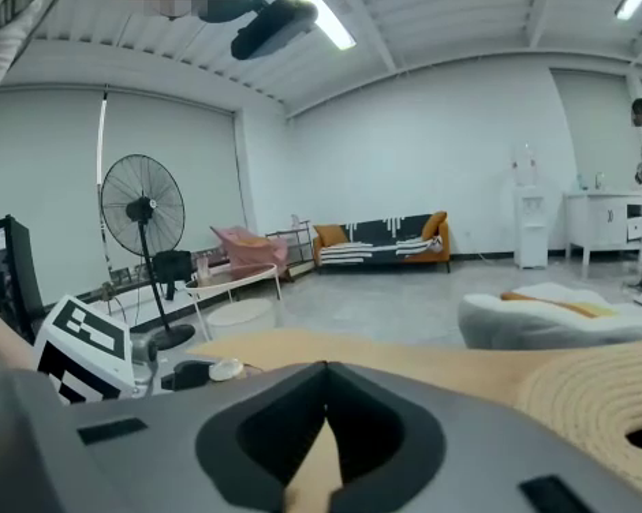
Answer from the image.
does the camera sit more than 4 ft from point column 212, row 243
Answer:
yes
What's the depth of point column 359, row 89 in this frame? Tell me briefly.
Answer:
8.7 ft.
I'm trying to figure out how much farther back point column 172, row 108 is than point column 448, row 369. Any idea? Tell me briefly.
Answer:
Roughly 5.5 ft farther from the camera.
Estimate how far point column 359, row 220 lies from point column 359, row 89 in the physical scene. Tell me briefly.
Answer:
roughly 6.8 ft
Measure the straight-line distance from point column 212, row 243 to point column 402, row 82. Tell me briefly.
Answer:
Roughly 11.3 ft.
